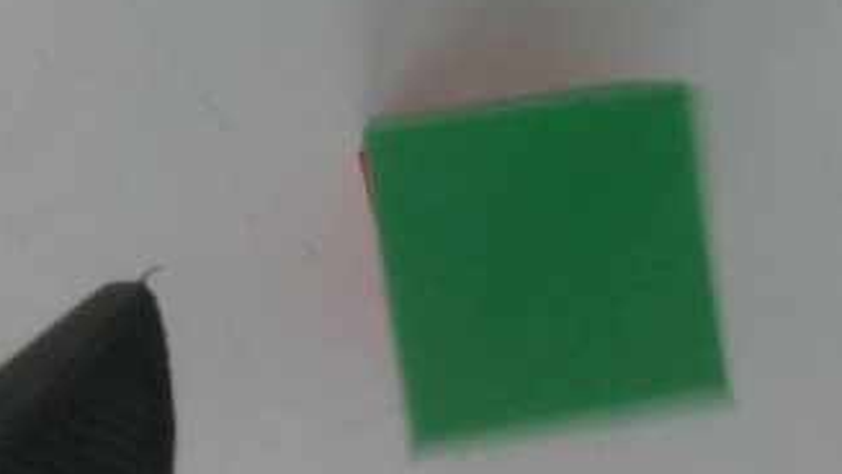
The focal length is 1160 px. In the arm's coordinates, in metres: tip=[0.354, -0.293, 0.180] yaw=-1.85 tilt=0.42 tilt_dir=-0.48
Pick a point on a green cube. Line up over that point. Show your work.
Green cube: at (534, 189)
Spot straight below the gripper: (496, 271)
Offset right in the picture ≈ 0.006 m
Offset up in the picture ≈ 0.012 m
Picture right, in the arm's axes = (cos(yaw), sin(yaw)) = (cos(-1.85), sin(-1.85)) = (-0.276, -0.961)
Picture up, in the arm's axes = (-sin(yaw), cos(yaw)) = (0.961, -0.276)
Move = offset right × picture right + offset up × picture up = 0.006 × (-0.276, -0.961) + 0.012 × (0.961, -0.276) = (0.010, -0.009) m
Target = tip + move = (0.354, -0.293) + (0.010, -0.009) = (0.364, -0.302) m
Distance to move = √(0.010² + (-0.009)²) = 0.013 m
Lined up to begin with (within 0.02 m)? 0.013 < 0.02, so yes
